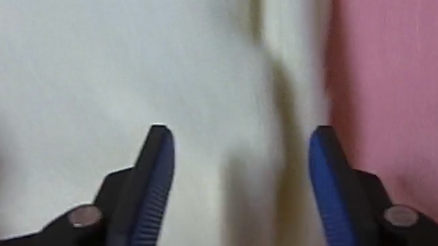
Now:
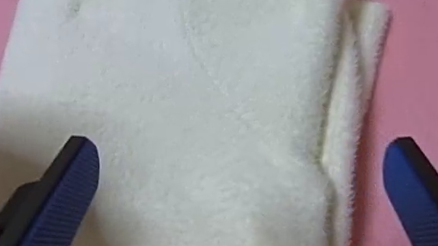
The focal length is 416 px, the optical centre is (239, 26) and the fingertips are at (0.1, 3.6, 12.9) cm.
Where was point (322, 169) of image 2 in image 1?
[262, 41]
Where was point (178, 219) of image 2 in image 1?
[97, 146]
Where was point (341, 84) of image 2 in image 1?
out of view
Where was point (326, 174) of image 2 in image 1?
[270, 48]
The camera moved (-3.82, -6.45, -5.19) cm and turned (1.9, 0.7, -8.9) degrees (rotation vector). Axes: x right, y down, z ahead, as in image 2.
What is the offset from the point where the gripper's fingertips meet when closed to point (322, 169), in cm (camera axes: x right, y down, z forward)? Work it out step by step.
Same point in image 1: (262, 41)
Lens distortion: too large to triangulate
Depth ≈ 23.8 cm
Right of the camera ≈ 5.0 cm
Down from the camera ≈ 8.6 cm
From the fingertips = (right, down, depth) - fingertips = (5.0, 8.6, 23.8) - (0.1, 3.6, 12.9) = (4.9, 5.0, 10.9) cm
Between the fingers? no
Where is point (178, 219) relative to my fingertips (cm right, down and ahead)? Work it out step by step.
Same point in image 1: (97, 146)
Lens distortion: large, but it has little effect on this depth
With the camera's turn undone = (97, 146) rotated by (-1.9, -0.7, 8.9) degrees = (72, 137)
Parallax in x = 72 - 178 = -106 px
Pixels from centre = 72 - 239 = -167 px
Depth = (focal length · move right - pixels from centre · move ahead) / parallax = (416 · (-3.82) - (-167) · (-5.19)) / (-106) = (-1589.12 - 866.73) / (-106) = -2455.85 / (-106) = 23.2 cm
Right of the camera ≈ -3.8 cm
Down from the camera ≈ 11.7 cm
From the fingertips = (right, down, depth) - fingertips = (-3.8, 11.7, 23.2) - (0.1, 3.6, 12.9) = (-3.9, 8.1, 10.3) cm
Between the fingers? no
